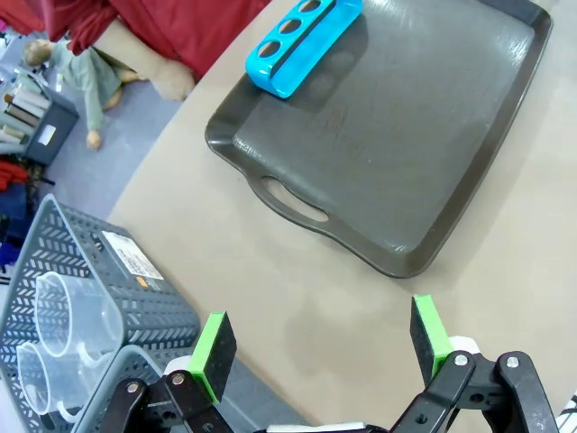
Q1. What's the depth of the spot at pixel x=492, y=380 in this frame in meters?
A1. 0.078 m

Q2. Tell which is farther away: the spot at pixel x=206, y=98 or the spot at pixel x=541, y=162.
A2. the spot at pixel x=206, y=98

Q3. Camera distance of the grey basket at x=136, y=298 in meters?
A3. 0.279 m

Q4. What's the camera depth reading for the spot at pixel x=252, y=86 in meters?
A4. 0.369 m

